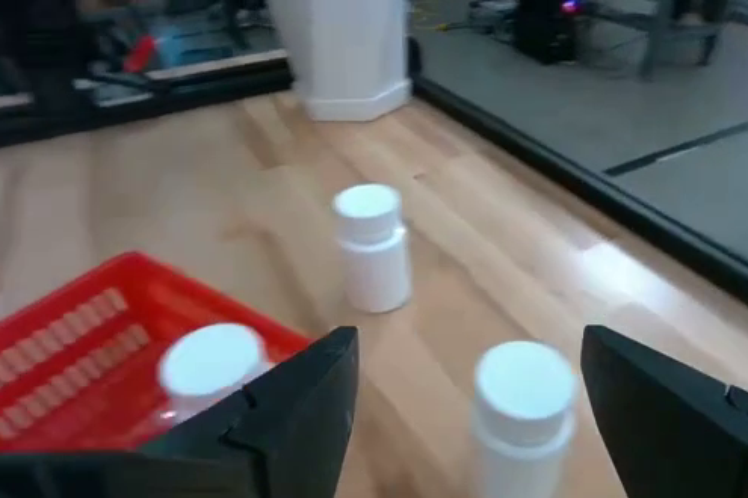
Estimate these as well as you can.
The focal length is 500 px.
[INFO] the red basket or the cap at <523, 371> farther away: the red basket
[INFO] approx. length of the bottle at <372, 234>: 3.0 in
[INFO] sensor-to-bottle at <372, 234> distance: 10.6 in
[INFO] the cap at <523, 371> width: 1.4 in
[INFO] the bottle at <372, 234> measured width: 1.4 in
